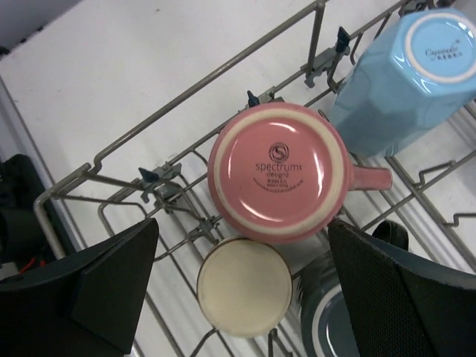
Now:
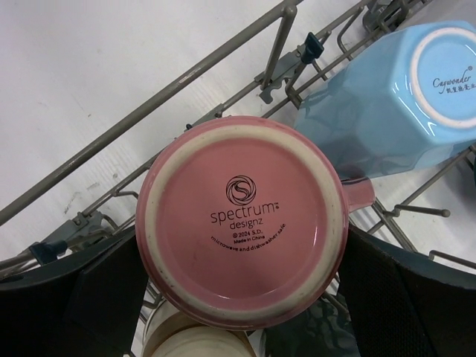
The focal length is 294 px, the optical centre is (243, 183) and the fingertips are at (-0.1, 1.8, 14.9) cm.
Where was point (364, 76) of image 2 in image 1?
[374, 53]
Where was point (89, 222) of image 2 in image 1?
[173, 168]
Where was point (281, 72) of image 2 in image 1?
[321, 63]
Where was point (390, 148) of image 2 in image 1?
[396, 105]
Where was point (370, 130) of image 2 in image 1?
[379, 92]
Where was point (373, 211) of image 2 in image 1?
[404, 186]
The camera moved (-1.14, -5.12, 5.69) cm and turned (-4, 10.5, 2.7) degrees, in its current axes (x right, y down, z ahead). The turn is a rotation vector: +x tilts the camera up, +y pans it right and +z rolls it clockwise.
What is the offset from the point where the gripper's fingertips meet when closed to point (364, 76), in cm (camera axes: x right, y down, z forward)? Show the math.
Same point in image 1: (374, 53)
Lens distortion: small
With the camera's turn undone = (374, 53) rotated by (4, -10.5, -2.7) degrees = (310, 32)
Parallax in x = 310 - 364 = -54 px
Pixels from centre = 310 - 243 = 67 px
Depth = (focal length · move right - pixels from centre · move ahead) / parallax = (294 · (-1.14) - 67 · 5.69) / (-54) = (-335.16 - 381.23) / (-54) = -716.39 / (-54) = 13.3 cm
Right of the camera = (x - centre x) · depth / focal length = (364 - 243) · 13.3 / 294 = 5.5 cm
Down from the camera = (y - centre y) · depth / focal length = (76 - 183) · 13.3 / 294 = -4.8 cm
From the fingertips = (right, down, depth) - fingertips = (5.5, -4.8, 13.3) - (-0.1, 1.8, 14.9) = (5.6, -6.6, -1.6) cm
Between the fingers? no
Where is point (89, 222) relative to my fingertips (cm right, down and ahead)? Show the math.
Same point in image 1: (173, 168)
Lens distortion: small
With the camera's turn undone = (173, 168) rotated by (4, -10.5, -2.7) degrees = (111, 151)
Parallax in y = 151 - 222 = -71 px
Pixels from centre = 151 - 183 = -32 px
Depth = (focal length · move down - pixels from centre · move ahead) / parallax = (294 · (-5.12) - (-32) · 5.69) / (-71) = (-1505.28 - (-182.08)) / (-71) = -1323.2 / (-71) = 18.6 cm
Right of the camera = (x - centre x) · depth / focal length = (89 - 243) · 18.6 / 294 = -9.7 cm
Down from the camera = (y - centre y) · depth / focal length = (222 - 183) · 18.6 / 294 = 2.5 cm
From the fingertips = (right, down, depth) - fingertips = (-9.7, 2.5, 18.6) - (-0.1, 1.8, 14.9) = (-9.6, 0.7, 3.7) cm
Between the fingers? no
